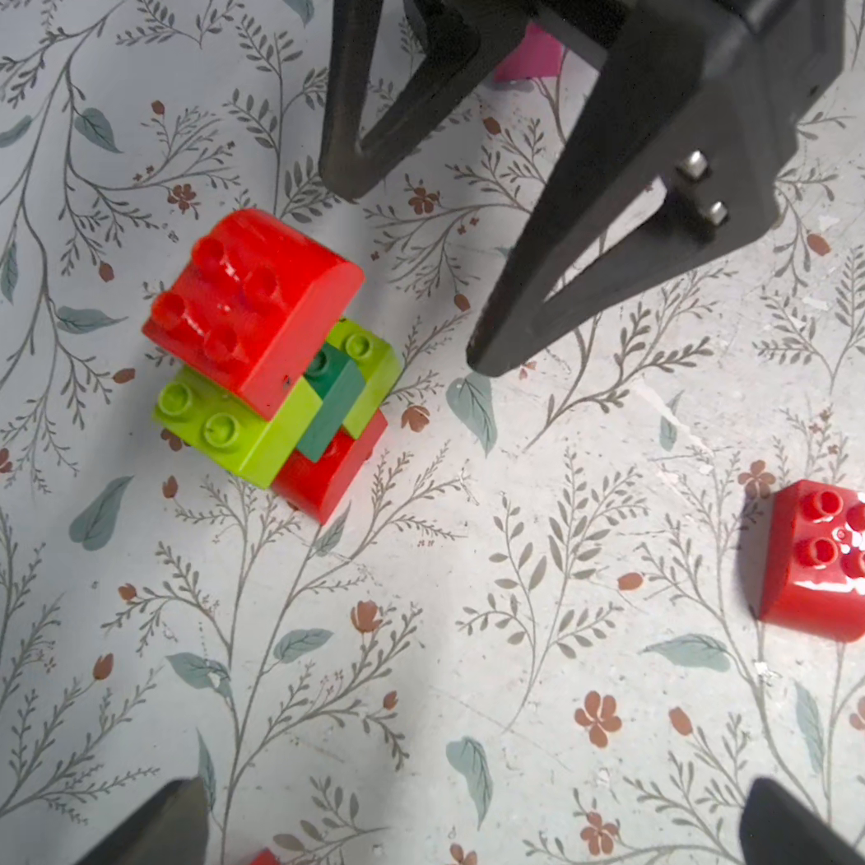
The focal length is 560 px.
Question: Do we move right or left to line up with the red lego at [826, 564]?
Answer: Right.

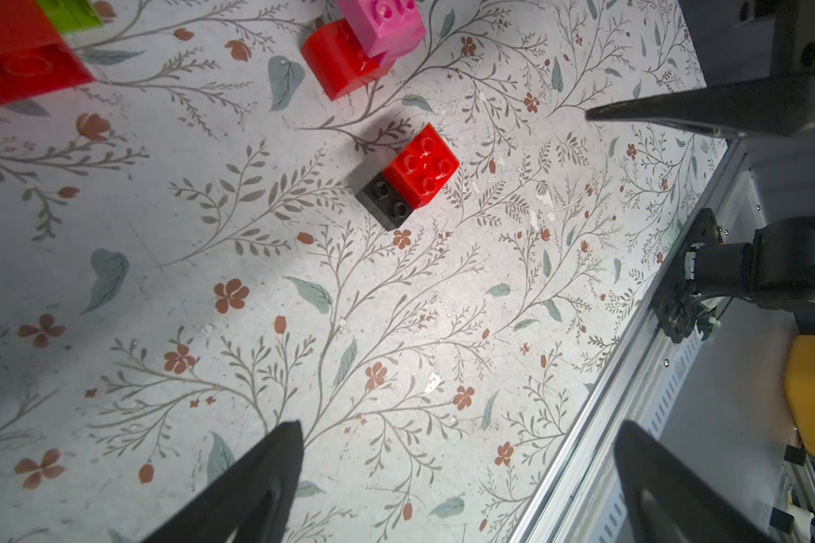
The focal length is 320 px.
Question: Do we move right or left to line up with the pink brick at [376, 3]?
Answer: Left.

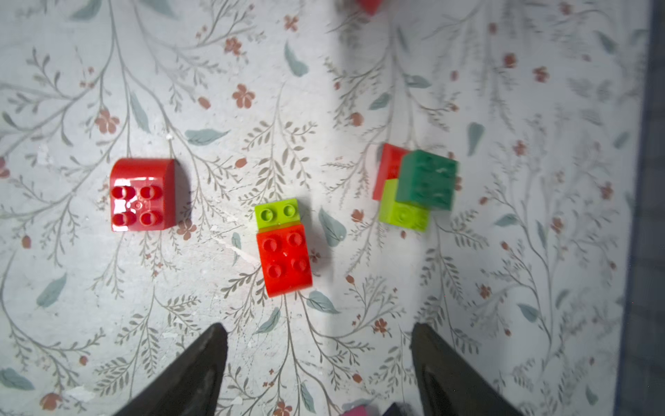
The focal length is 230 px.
Question: Do we move right or left to line up with the lime green brick at [400, 214]?
Answer: Right.

